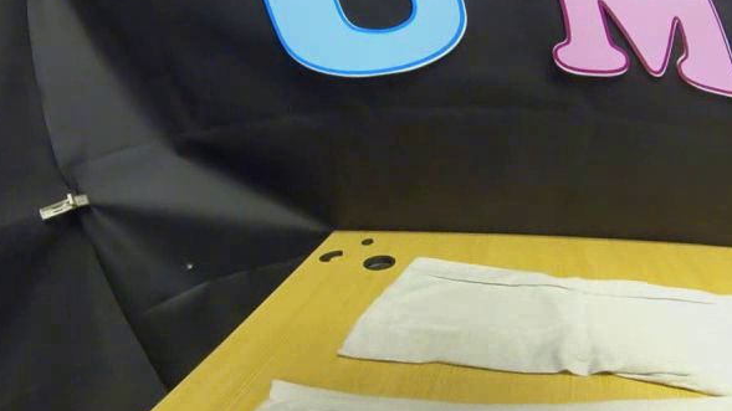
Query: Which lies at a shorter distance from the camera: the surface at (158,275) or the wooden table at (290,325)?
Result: the wooden table at (290,325)
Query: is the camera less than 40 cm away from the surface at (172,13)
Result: nope
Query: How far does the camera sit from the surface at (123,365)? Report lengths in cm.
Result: approximately 68.2 cm
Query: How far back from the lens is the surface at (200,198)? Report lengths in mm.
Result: approximately 752 mm
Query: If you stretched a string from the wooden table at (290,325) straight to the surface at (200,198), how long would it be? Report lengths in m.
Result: approximately 0.384 m
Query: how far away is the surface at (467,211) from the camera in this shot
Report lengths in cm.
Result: approximately 70.3 cm
